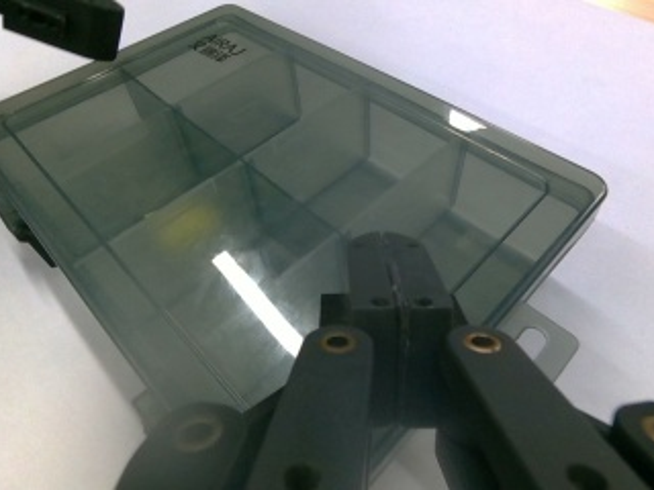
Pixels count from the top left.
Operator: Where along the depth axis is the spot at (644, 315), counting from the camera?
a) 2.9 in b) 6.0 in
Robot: b
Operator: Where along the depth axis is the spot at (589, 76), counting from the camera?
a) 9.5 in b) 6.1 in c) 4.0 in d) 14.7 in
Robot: a
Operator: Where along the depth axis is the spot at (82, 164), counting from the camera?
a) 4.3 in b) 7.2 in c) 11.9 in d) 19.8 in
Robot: b
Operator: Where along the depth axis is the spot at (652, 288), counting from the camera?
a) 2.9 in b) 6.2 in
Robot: b
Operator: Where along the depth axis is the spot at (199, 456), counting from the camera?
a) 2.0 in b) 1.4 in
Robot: a
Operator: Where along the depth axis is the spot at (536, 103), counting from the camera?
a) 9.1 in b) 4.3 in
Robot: a
